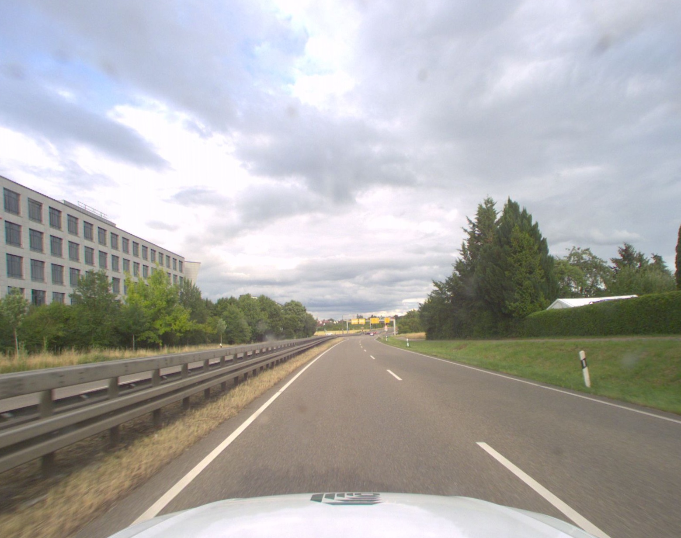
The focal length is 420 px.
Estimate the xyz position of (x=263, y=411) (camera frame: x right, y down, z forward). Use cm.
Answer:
(-153, 279, 807)

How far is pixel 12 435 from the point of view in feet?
10.9

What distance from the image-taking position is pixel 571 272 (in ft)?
131

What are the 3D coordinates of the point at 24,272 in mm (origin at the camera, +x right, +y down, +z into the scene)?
(-34770, 538, 47041)

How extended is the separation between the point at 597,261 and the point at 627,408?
1638 inches

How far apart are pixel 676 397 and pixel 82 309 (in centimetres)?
4235

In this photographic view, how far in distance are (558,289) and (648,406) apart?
1276 inches

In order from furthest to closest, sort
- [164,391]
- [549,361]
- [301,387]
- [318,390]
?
[549,361] > [301,387] > [318,390] > [164,391]

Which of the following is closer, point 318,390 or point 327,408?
point 327,408

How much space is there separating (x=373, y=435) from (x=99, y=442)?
12.8 feet

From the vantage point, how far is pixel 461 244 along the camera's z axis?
2001 inches

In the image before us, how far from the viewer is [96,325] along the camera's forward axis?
3852 cm

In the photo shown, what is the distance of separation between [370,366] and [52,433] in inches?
626

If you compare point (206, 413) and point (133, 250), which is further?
point (133, 250)

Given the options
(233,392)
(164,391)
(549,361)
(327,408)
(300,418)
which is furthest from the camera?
(549,361)

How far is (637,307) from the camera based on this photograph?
74.9 feet

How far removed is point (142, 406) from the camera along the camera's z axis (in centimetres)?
558

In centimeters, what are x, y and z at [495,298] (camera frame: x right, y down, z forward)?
(1361, 268, 3723)

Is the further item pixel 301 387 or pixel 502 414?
pixel 301 387

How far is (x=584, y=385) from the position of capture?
1106cm

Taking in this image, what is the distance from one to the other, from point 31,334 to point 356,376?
106ft

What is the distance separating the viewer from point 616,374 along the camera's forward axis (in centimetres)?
1366

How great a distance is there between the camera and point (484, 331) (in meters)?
44.1
